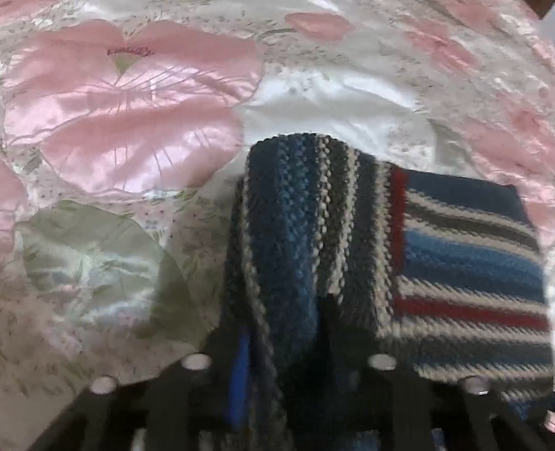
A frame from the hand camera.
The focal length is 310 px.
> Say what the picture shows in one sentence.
The picture shows a dark striped knit resting on a pale, glossy fabric with a pink floral pattern, with parts of a dark gripper in the foreground.
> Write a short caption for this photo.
A striped knitted item lies folded on a shiny floral quilted fabric.
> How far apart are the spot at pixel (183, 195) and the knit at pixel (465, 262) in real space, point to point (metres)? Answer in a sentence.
The spot at pixel (183, 195) and the knit at pixel (465, 262) sit about 0.173 m from each other.
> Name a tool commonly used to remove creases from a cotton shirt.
An iron
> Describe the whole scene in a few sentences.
A folded knitted item with navy, cream, dark red and blue stripes lies on a shiny quilted fabric. The fabric is pale with large pink flowers and green leaves. Blurry dark gripper parts with silvery round fasteners show along the bottom edge.
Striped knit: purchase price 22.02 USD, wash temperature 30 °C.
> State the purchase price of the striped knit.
22.02 USD
